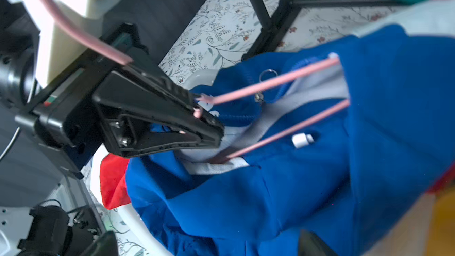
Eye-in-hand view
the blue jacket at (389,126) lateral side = Right.
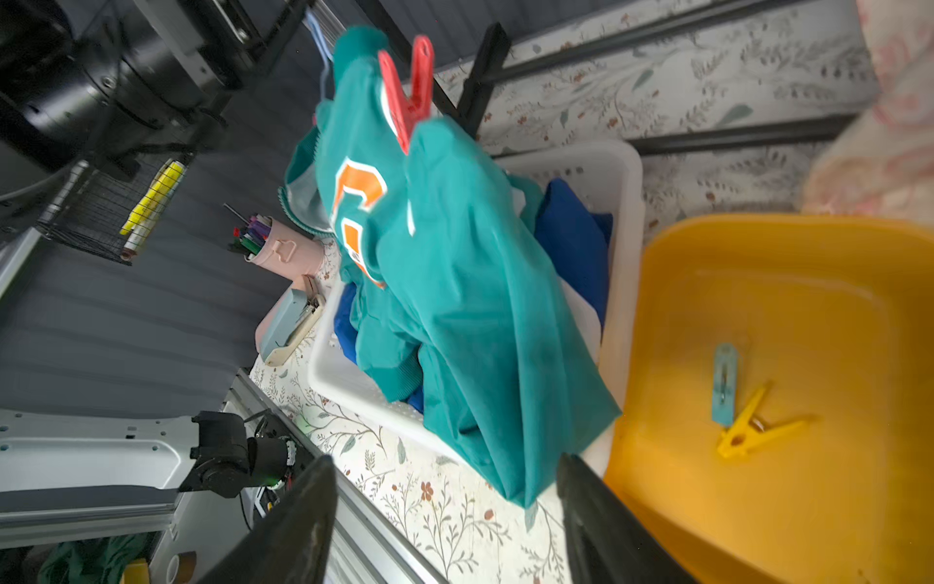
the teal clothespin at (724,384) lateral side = Right.
